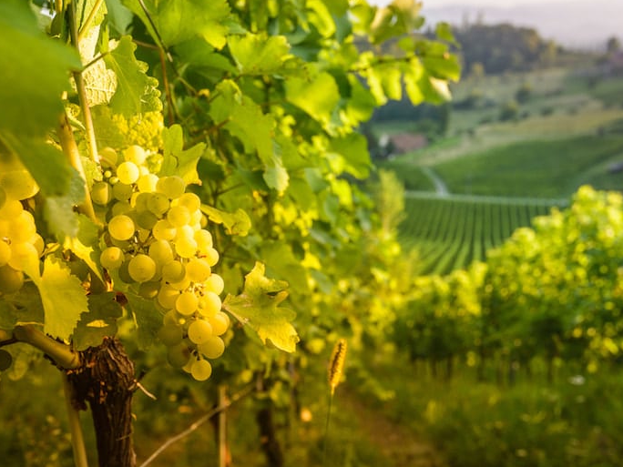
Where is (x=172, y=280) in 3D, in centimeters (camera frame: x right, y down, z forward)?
(-10, 4, 38)

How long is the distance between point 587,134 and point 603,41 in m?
17.4

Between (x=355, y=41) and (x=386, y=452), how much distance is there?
363cm

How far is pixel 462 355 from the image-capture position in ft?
26.9

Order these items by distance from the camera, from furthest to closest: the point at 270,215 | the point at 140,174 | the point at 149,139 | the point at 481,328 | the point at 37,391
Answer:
1. the point at 481,328
2. the point at 37,391
3. the point at 270,215
4. the point at 149,139
5. the point at 140,174

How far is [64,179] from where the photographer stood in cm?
25

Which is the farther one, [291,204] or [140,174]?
[291,204]

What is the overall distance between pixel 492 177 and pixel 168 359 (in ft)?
136

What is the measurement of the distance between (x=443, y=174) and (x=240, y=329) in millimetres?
42734

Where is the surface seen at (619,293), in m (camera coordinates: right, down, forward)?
(3.56, 0.69, 5.76)

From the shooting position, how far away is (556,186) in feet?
119

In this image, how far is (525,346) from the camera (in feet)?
23.2

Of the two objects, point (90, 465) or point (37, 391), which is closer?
point (90, 465)

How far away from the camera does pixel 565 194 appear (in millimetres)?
35300

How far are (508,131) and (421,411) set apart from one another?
44.0 m

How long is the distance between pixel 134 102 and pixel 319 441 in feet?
10.4

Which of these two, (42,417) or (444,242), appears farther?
(444,242)

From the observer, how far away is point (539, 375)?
7106 mm

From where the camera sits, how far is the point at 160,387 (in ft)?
6.83

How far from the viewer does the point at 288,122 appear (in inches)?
57.7

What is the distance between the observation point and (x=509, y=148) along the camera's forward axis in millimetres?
41553

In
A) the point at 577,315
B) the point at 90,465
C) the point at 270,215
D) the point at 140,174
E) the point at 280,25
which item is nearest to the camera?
the point at 140,174

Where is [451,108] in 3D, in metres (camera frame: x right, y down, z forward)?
(13.09, -11.68, 47.11)
